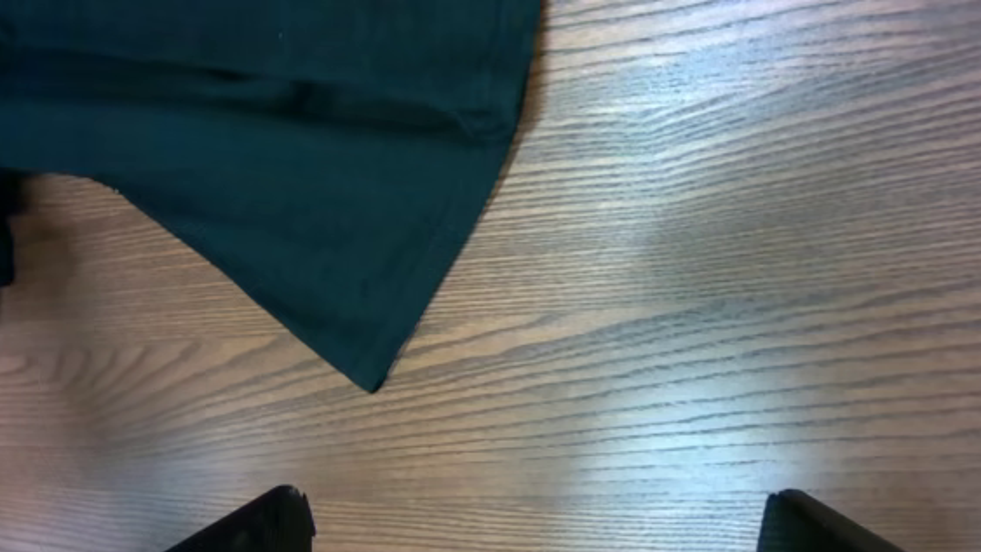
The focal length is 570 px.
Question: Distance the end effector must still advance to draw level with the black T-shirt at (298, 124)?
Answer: Estimated 24.9cm.

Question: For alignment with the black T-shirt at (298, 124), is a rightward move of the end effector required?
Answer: No

